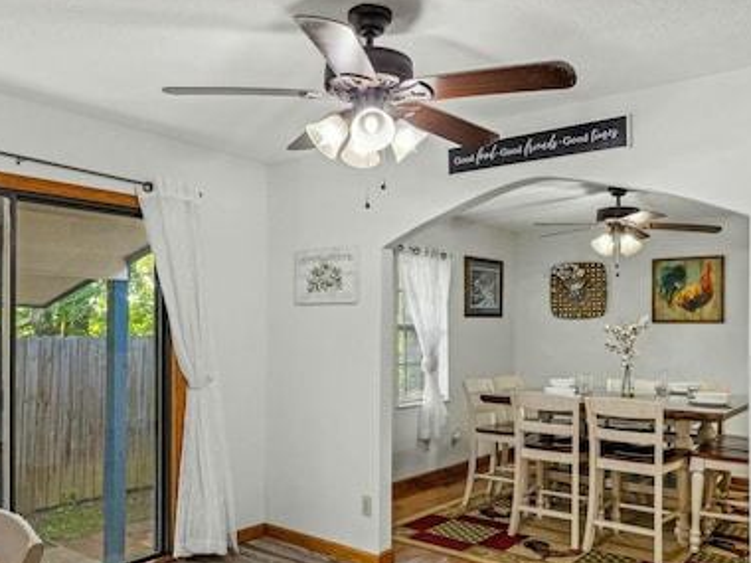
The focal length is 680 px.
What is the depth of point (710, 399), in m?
4.434
